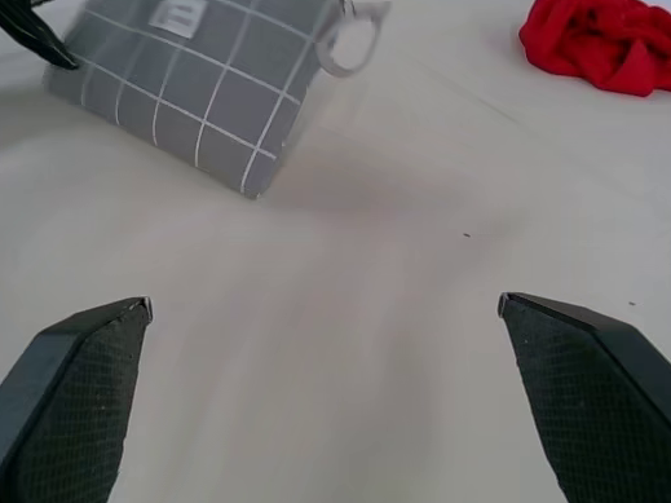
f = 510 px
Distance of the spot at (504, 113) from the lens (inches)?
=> 18.8
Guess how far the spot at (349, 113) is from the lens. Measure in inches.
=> 17.2
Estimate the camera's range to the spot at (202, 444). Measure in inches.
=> 7.5
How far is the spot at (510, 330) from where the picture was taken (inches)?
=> 4.1
